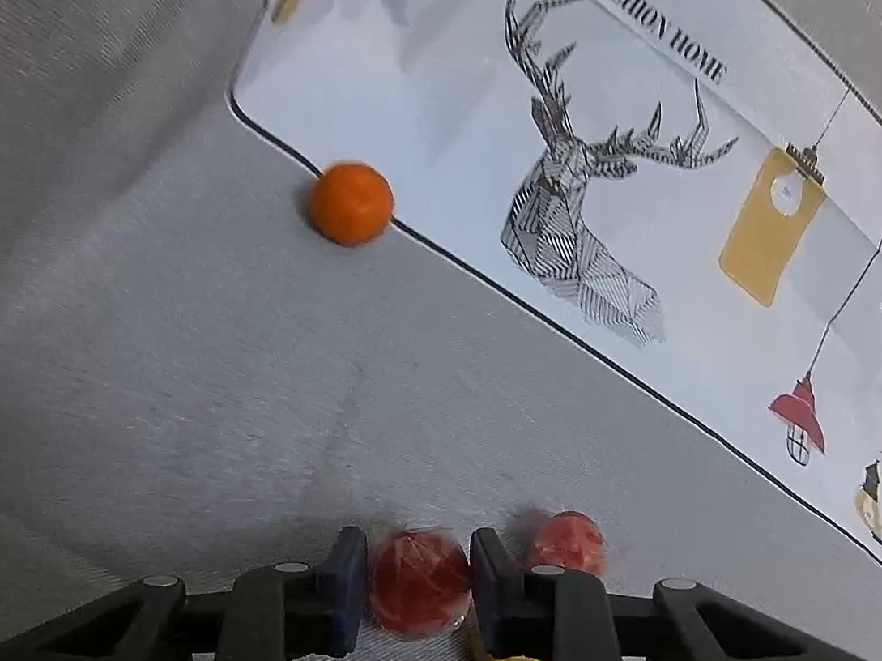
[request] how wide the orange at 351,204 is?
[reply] About 35 mm
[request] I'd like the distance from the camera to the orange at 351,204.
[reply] About 243 mm
